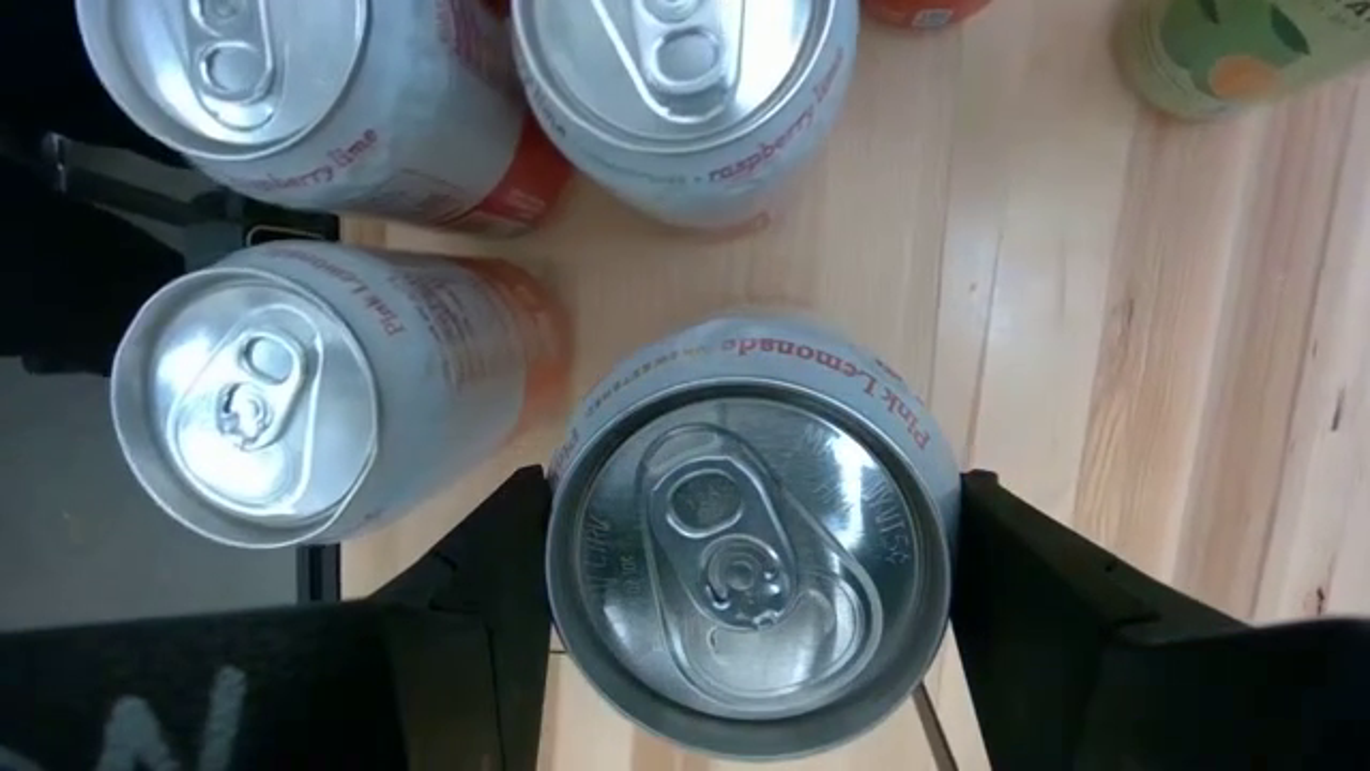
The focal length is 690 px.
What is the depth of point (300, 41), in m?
0.123
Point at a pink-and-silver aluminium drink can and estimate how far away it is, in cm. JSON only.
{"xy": [688, 88], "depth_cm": 11.3}
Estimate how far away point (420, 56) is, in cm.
13.1
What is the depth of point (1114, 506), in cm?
28.3
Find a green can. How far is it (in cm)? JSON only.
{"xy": [1214, 54], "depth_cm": 21.5}
